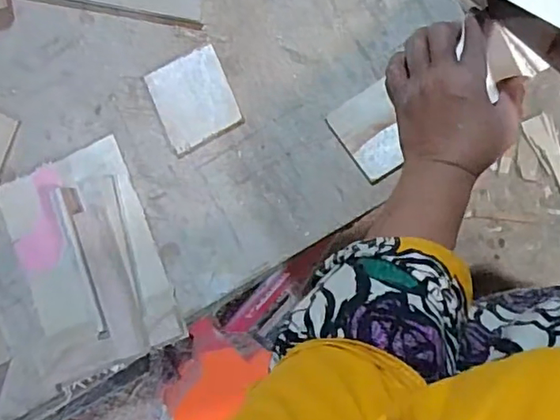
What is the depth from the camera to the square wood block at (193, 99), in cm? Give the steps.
Edge pixels: (177, 58), (211, 139)
True span across the line of sight ≈ 8.4 cm
Span in pixels = sqrt((211 - 177)^2 + (139 - 58)^2) = 88 px
Focal length ≈ 540 px
Distance = focal length * true span / span in pixels = 540 * 8.4 / 88 = 51.5 cm
